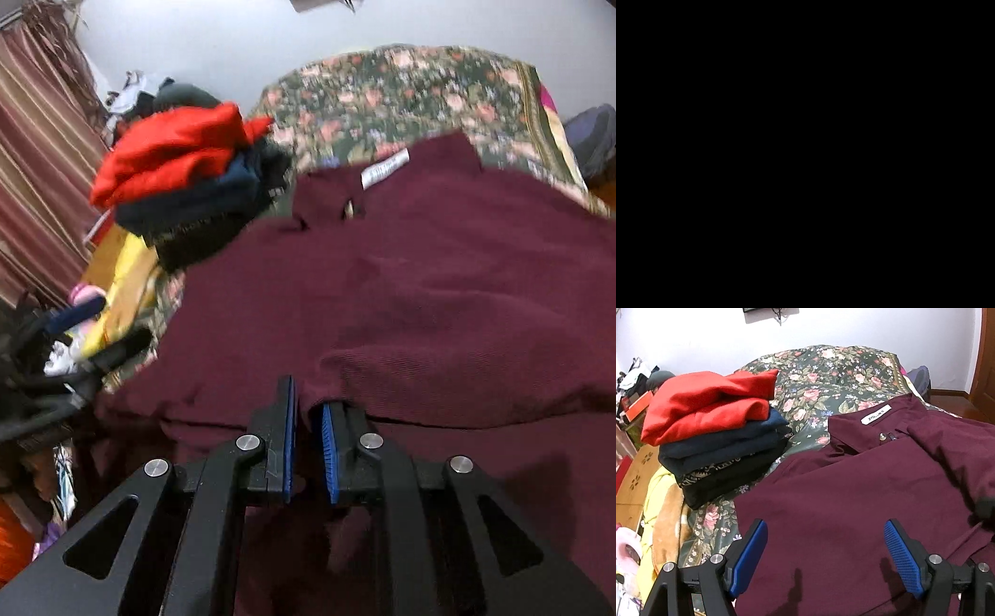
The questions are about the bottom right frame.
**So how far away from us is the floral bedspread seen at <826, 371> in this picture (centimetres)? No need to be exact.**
That's 65 centimetres.

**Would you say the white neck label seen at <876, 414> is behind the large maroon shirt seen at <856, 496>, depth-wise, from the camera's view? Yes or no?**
Yes

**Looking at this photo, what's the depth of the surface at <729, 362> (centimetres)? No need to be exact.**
Depth: 126 centimetres.

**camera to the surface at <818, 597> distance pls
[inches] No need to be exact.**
Maybe 5 inches.

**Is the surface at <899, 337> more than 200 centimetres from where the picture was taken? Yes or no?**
No

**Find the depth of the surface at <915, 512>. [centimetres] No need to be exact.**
That's 17 centimetres.

